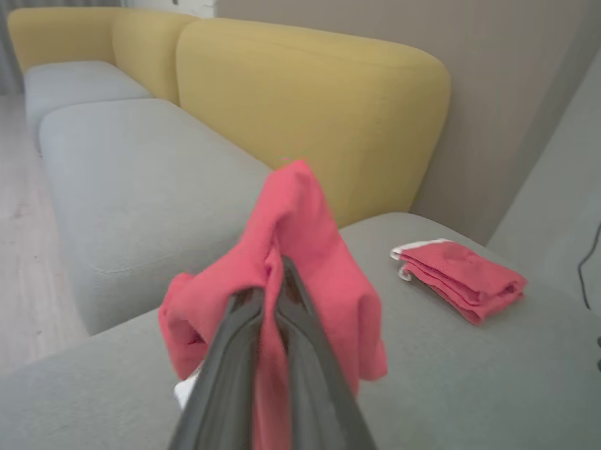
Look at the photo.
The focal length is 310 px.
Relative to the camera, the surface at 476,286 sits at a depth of 19 inches.
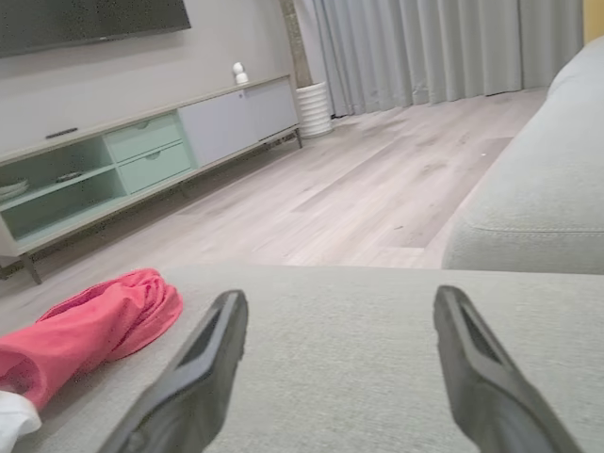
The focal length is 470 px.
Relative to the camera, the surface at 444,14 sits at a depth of 138 inches.
